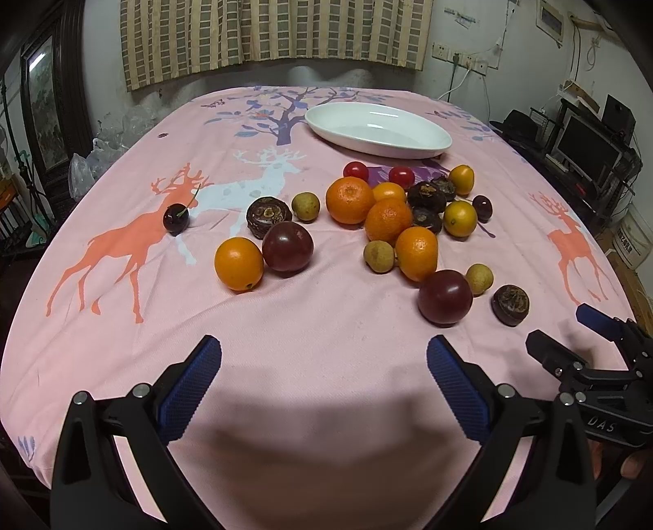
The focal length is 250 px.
If a crop box centered on the dark cherry located at (175, 223) were slid until it was centered on the small orange fruit located at (350, 197), would it slide right or left? right
After a horizontal flip (left swapped with right), which half of the image would the dark cherry located at (175, 223) be in, left or right? right
